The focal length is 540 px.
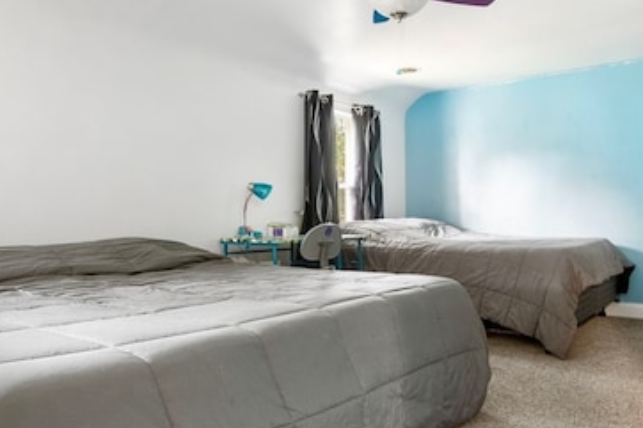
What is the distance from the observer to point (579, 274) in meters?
3.37

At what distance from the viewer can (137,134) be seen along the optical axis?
11.5ft

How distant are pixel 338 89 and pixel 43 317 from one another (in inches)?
153

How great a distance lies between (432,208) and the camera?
5.73 m

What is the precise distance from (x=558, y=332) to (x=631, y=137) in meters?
2.14

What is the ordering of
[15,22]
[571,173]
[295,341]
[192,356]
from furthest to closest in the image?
[571,173], [15,22], [295,341], [192,356]

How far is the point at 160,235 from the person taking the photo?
142 inches

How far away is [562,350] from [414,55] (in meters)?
2.48

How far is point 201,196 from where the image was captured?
3868 millimetres

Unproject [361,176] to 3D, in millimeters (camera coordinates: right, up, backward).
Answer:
(400, 356, -5243)

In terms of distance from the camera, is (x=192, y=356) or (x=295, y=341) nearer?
(x=192, y=356)

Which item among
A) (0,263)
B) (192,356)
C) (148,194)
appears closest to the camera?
(192,356)

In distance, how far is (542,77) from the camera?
4.89 m

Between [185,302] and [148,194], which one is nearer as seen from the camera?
[185,302]

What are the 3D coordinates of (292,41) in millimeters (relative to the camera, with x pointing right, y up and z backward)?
(-196, 1220, -3917)

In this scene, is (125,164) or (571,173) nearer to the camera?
(125,164)

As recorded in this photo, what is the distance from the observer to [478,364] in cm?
220

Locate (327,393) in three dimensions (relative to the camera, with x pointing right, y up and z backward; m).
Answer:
(0.02, -0.50, -1.48)

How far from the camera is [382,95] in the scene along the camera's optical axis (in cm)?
548

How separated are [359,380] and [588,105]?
4015 millimetres

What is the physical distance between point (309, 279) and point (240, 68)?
2301mm

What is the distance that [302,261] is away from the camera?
167 inches

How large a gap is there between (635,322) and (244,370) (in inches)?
157
